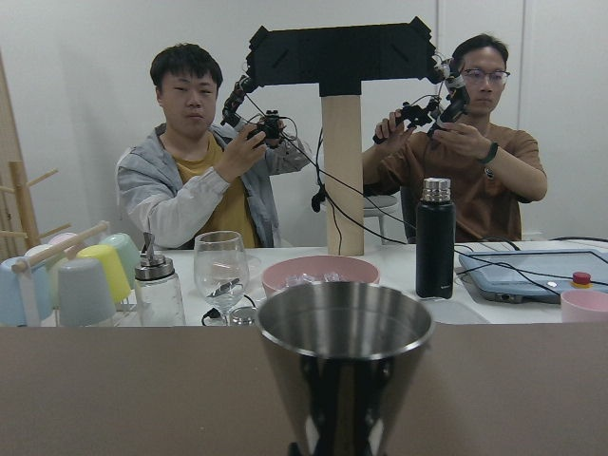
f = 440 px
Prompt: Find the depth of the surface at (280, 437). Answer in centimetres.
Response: roughly 34.5 centimetres

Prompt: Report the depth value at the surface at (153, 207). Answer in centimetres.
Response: roughly 119.9 centimetres

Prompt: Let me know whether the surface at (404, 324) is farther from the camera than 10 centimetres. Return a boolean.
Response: true

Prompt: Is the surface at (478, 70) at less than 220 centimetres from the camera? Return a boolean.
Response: true

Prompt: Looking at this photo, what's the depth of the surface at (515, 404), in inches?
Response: roughly 14.7 inches

